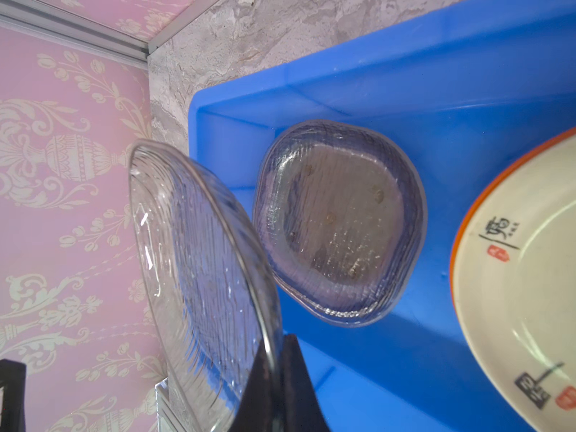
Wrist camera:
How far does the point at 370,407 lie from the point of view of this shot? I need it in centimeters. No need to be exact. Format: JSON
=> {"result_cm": 22}
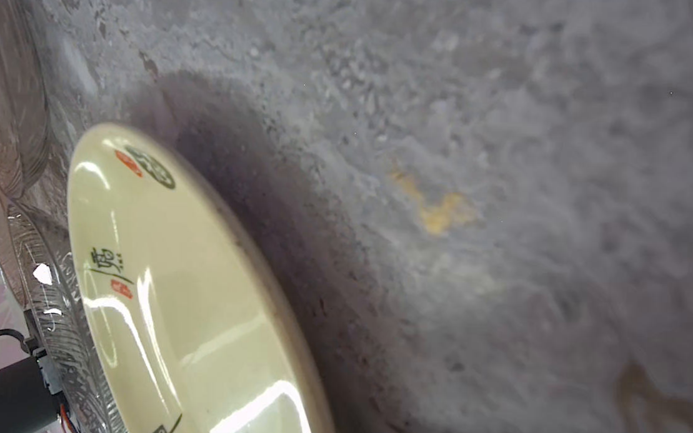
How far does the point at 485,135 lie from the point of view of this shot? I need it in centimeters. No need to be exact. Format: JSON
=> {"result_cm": 6}
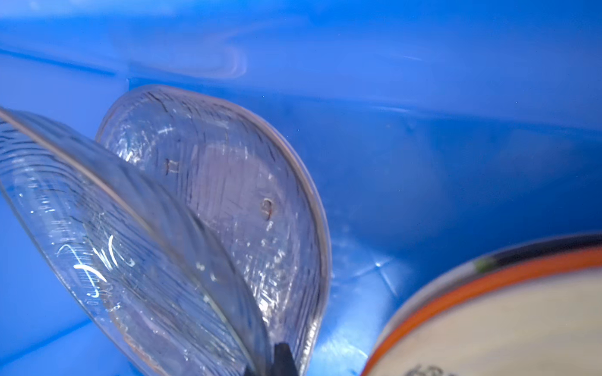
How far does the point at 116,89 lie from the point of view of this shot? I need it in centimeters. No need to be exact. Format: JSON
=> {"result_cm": 17}
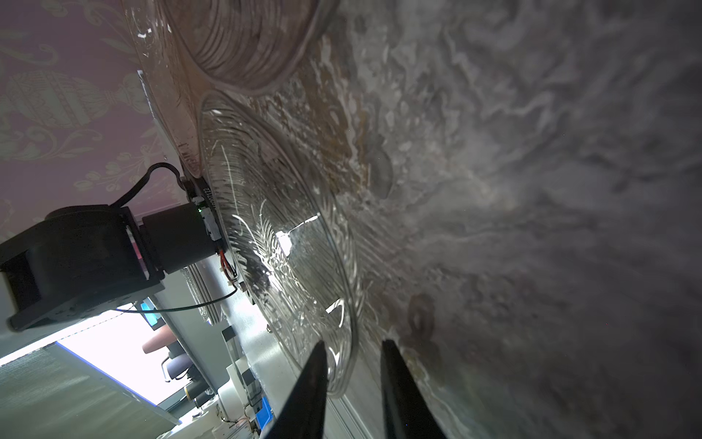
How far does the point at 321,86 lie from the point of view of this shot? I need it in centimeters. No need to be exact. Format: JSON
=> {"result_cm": 8}
